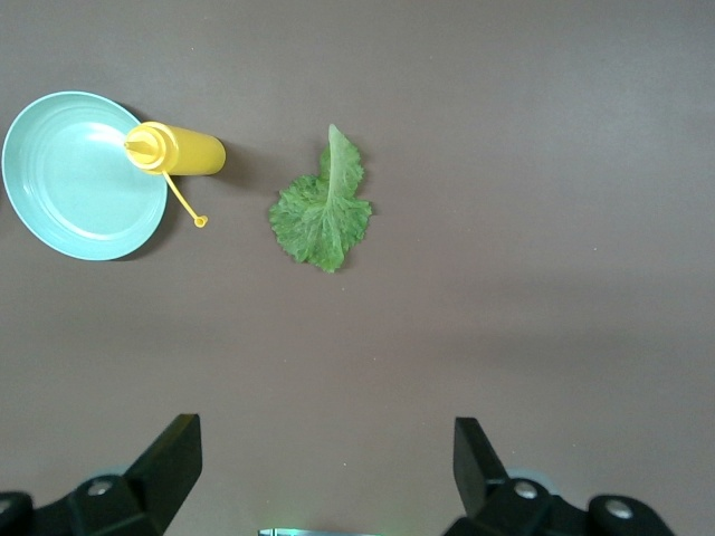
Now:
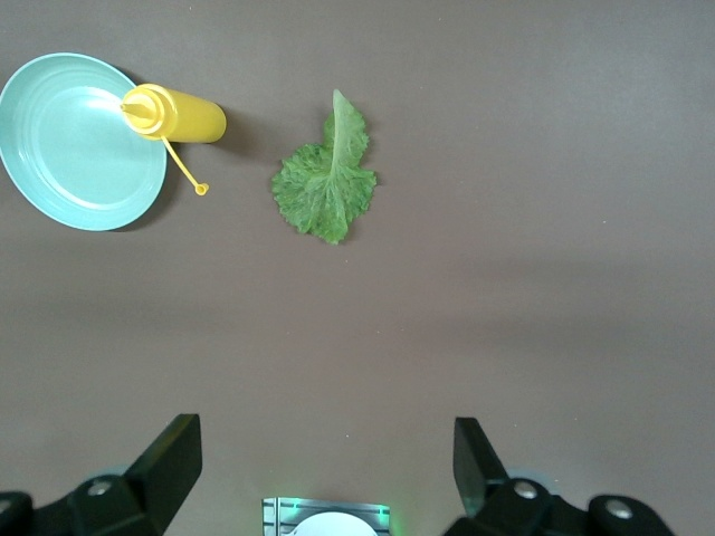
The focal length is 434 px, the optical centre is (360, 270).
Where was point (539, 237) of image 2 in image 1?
[531, 264]
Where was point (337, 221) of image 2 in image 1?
[334, 250]
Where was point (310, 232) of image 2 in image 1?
[306, 261]
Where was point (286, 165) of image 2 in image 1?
[283, 196]
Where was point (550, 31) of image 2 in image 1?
[536, 68]
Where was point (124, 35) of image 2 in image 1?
[128, 73]
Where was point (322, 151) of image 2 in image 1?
[318, 182]
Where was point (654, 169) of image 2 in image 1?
[641, 197]
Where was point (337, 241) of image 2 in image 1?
[334, 270]
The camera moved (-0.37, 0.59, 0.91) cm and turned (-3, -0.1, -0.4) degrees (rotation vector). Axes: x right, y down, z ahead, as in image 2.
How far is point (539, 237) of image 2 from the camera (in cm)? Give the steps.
In image 1: (531, 264)
Lens distortion: small
Without the rotation = (531, 264) rotated by (3, 0.1, 0.4) degrees = (532, 242)
Disparity in x = 532 - 539 = -7 px, too small to triangulate
Depth ≈ 53.7 cm
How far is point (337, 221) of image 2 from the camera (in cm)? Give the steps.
In image 1: (334, 250)
Lens distortion: small
Without the rotation = (334, 250) rotated by (3, 0.1, 0.4) degrees = (335, 227)
Disparity in y = 227 - 221 = 6 px, too small to triangulate
Depth ≈ 53.0 cm
